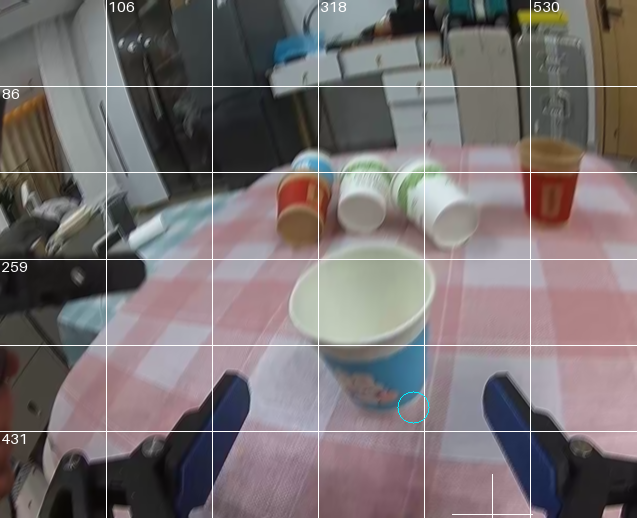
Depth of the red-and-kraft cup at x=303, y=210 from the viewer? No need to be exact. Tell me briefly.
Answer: The camera is 36cm from the red-and-kraft cup at x=303, y=210.
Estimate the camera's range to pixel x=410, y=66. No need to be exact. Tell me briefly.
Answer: It's roughly 137cm from the lens.
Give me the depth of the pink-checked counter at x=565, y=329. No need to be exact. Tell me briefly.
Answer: Approximately 18cm.
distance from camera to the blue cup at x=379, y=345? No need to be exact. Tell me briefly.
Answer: It's about 13cm away.
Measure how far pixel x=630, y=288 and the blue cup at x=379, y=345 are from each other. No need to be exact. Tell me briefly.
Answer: That's roughly 25cm.
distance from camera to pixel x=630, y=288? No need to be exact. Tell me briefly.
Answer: Pixel x=630, y=288 sits about 18cm away.
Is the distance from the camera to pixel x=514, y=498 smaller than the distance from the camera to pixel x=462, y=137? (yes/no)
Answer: Yes.
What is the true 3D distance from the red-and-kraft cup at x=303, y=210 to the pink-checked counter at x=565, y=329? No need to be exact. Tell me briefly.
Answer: About 28cm.
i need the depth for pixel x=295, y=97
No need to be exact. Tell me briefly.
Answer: It's 189cm away.
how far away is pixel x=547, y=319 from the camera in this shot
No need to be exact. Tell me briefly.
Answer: Around 20cm.
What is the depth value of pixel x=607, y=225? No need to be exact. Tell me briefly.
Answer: The camera is 26cm from pixel x=607, y=225.
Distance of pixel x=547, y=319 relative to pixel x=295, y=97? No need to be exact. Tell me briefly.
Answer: Best guess: 203cm.
